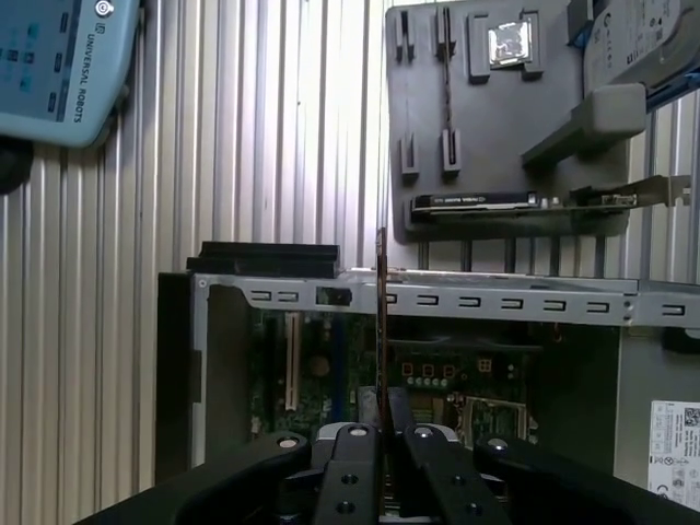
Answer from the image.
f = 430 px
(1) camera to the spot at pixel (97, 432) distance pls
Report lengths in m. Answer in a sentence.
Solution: The spot at pixel (97, 432) appears at a camera distance of 0.43 m.
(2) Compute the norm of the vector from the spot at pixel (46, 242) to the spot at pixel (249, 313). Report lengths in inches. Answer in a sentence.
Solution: The estimated distance from the spot at pixel (249, 313) to the spot at pixel (46, 242) is 9 in.
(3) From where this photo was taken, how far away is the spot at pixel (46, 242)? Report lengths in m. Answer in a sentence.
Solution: The estimated depth of the spot at pixel (46, 242) from the camera is 0.43 m.
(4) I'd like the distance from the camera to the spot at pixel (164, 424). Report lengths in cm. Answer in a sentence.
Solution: From the lens, the spot at pixel (164, 424) is about 25 cm away.
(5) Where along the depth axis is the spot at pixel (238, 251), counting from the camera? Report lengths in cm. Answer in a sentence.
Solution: The distance between the lens and the spot at pixel (238, 251) is 27 cm.
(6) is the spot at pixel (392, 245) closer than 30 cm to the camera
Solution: no
